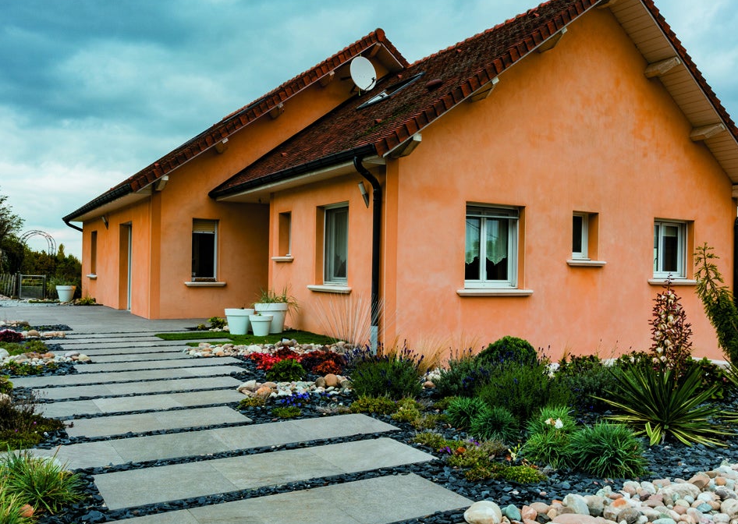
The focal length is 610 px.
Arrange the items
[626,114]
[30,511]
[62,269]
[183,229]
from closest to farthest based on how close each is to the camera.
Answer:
[30,511], [626,114], [183,229], [62,269]

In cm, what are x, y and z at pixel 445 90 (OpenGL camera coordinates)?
(116, 260, -935)

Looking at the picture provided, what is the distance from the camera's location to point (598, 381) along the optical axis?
21.0 feet

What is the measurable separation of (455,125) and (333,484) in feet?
22.2

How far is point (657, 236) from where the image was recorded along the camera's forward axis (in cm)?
1236

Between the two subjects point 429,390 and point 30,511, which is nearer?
point 30,511

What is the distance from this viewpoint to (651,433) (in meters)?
5.09

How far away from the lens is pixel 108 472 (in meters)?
3.96

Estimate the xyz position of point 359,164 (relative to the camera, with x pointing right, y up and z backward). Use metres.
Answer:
(-0.15, 1.43, -8.93)

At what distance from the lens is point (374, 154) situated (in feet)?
28.0

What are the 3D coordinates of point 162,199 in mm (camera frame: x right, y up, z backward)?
(-4653, 1414, -13503)

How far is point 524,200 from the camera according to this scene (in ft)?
33.3

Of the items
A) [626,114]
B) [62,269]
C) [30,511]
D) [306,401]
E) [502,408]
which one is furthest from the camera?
[62,269]

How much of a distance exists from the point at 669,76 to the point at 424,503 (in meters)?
10.9

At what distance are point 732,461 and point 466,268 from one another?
5.50 metres

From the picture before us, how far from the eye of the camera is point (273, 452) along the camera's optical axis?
4.53m

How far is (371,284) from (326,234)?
228cm

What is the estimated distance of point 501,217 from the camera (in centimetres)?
1015

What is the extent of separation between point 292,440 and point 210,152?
10471 millimetres

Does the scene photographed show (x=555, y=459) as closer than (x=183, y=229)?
Yes

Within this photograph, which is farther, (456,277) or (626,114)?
(626,114)

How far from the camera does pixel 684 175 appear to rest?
1227 centimetres

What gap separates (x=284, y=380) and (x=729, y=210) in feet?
34.7
